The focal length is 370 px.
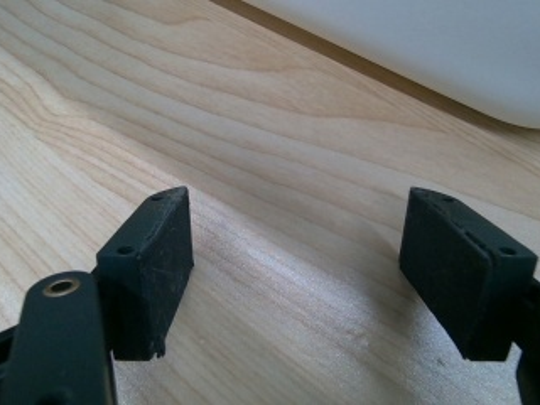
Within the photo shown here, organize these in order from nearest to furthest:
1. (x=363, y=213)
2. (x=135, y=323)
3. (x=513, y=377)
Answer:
(x=135, y=323) → (x=513, y=377) → (x=363, y=213)

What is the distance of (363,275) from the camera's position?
0.341ft

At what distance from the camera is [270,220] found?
112 millimetres

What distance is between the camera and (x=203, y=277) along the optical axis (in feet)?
0.340

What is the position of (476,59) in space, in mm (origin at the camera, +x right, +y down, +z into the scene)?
(62, -43, 109)

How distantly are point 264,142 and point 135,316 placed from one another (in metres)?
0.079

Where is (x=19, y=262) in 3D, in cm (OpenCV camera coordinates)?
(-7.3, 1.7, 10.5)

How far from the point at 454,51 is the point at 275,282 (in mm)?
88

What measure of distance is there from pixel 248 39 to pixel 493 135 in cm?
10.1

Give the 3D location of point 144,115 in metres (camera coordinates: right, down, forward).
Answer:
(-0.045, -0.031, 0.132)

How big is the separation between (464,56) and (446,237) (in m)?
0.067

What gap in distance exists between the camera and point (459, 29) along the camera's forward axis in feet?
0.345

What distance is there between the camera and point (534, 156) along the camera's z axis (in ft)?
0.408

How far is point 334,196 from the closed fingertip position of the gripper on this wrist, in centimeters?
1.6

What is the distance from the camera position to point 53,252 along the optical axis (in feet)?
0.350

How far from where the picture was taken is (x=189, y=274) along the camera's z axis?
10.3cm

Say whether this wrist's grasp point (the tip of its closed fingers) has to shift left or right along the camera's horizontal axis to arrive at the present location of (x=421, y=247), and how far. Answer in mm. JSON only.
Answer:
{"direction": "right", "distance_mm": 27}

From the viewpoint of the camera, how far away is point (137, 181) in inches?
4.67

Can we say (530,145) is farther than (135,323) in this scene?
Yes

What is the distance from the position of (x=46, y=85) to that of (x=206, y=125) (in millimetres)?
66

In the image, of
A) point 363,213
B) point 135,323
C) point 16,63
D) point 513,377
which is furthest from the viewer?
point 16,63

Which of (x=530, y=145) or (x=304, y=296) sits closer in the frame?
(x=304, y=296)

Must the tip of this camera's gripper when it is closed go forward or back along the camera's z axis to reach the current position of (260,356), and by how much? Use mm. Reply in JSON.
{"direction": "back", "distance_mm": 19}

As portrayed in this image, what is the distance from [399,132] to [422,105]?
0.66 inches

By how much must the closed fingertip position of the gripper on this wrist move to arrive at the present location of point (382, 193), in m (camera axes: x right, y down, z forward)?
(0.028, -0.009, 0.005)

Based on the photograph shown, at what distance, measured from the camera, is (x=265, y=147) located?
0.125m

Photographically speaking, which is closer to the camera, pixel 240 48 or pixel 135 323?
pixel 135 323
